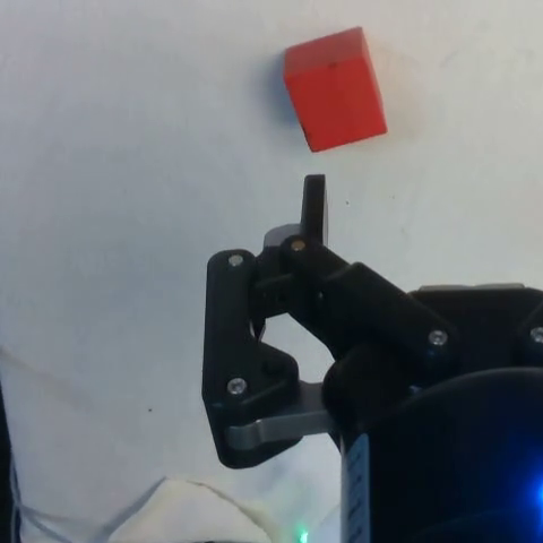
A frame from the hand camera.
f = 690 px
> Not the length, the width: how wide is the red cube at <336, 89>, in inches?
2.0 in.
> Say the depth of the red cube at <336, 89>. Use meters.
0.394 m.
